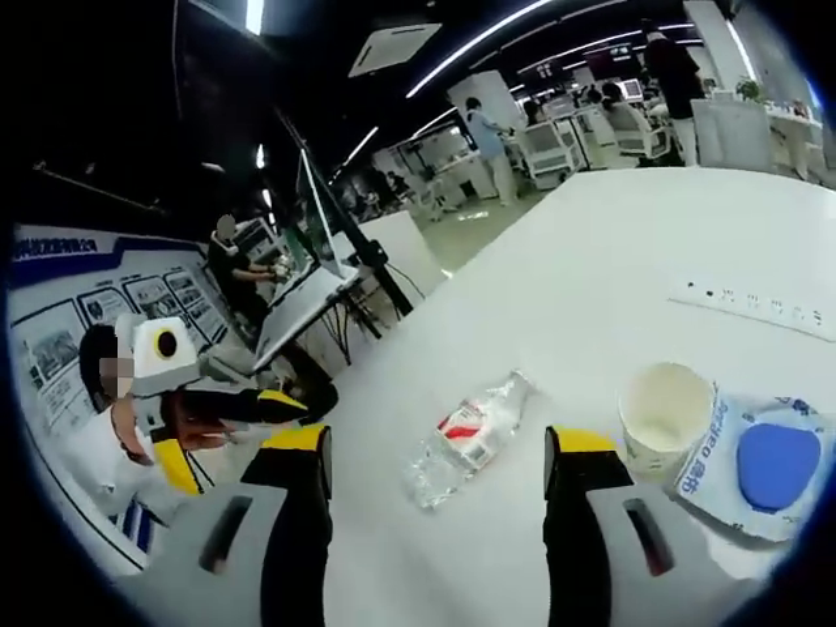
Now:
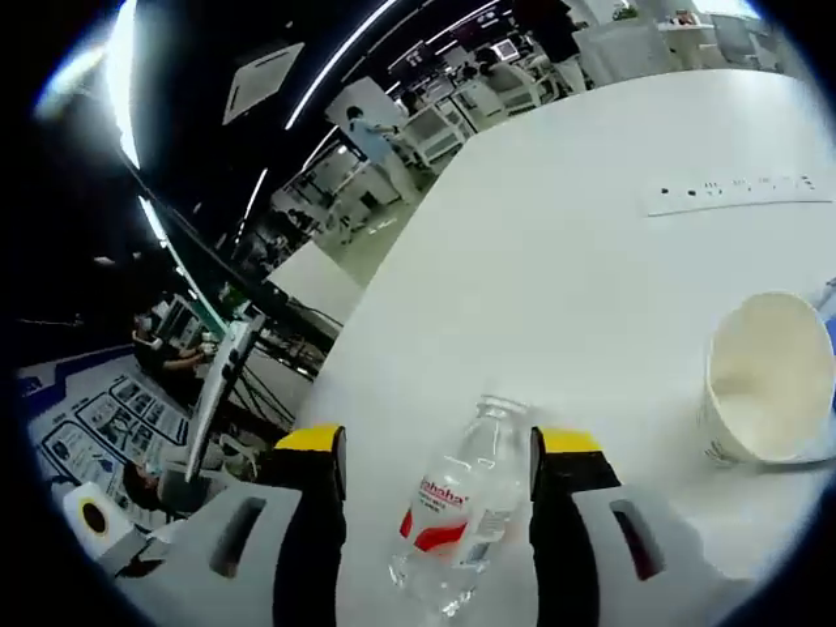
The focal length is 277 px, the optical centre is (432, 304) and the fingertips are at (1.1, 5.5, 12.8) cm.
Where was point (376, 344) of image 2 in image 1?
[451, 319]
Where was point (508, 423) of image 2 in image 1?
[524, 386]
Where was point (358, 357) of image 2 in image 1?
[433, 323]
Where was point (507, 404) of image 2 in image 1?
[526, 377]
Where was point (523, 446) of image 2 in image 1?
[526, 406]
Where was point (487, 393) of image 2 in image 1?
[517, 367]
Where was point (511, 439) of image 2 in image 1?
[522, 395]
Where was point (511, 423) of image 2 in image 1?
[525, 386]
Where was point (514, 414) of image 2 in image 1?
[529, 385]
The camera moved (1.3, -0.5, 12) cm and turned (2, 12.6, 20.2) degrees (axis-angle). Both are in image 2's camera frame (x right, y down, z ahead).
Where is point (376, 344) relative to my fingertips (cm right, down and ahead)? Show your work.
In image 1: (451, 319)
Lens distortion: too large to triangulate
Depth by eye ≈ 36.0 cm
Right of the camera ≈ -7.4 cm
Down from the camera ≈ 5.3 cm
Offset = (right, down, depth) - fingertips = (-7.4, 5.3, 36.0) - (1.1, 5.5, 12.8) = (-8.5, -0.2, 23.2) cm
Would closing now pinch that exact spot? no
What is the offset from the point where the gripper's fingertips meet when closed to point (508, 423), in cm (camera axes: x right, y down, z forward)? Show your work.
In image 1: (524, 386)
Lens distortion: too large to triangulate
Depth by eye ≈ 14.3 cm
Right of the camera ≈ 4.3 cm
Down from the camera ≈ 6.8 cm
Offset = (right, down, depth) - fingertips = (4.3, 6.8, 14.3) - (1.1, 5.5, 12.8) = (3.2, 1.3, 1.5) cm
Would closing now pinch that exact spot? no
